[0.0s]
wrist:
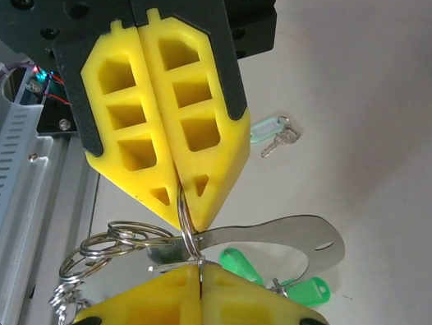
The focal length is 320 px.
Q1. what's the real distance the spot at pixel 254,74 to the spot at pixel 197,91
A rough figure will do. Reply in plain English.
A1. 34 cm

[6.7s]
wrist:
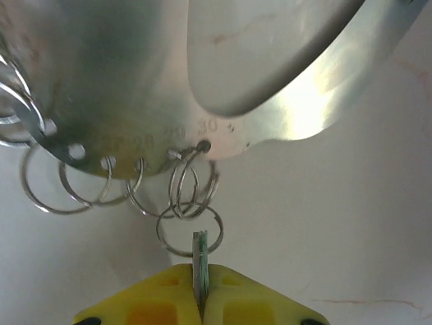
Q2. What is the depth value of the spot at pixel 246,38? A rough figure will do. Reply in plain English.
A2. Roughly 9 cm from the viewpoint.

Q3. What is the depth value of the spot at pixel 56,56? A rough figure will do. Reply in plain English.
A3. Somewhere near 8 cm.

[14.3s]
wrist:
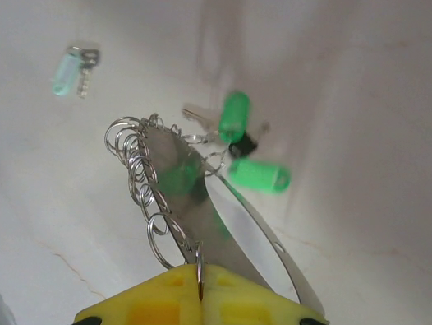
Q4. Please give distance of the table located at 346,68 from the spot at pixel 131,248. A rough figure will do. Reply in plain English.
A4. My estimate is 23 cm.

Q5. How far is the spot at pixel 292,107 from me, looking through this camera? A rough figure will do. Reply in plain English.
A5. About 27 cm.

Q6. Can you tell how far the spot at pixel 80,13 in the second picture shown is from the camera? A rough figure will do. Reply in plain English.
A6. Roughly 8 cm from the viewpoint.

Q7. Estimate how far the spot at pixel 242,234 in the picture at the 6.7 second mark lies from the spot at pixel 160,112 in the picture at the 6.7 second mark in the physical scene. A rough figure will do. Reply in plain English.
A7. Close to 6 cm.

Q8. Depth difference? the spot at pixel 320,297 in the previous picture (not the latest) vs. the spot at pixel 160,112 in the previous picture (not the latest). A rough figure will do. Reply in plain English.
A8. Approximately 6 cm.

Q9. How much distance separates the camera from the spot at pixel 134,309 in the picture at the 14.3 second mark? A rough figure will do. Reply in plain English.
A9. Looks like 7 cm.

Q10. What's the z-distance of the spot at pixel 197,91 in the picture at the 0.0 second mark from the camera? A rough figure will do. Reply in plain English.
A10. Roughly 10 cm.

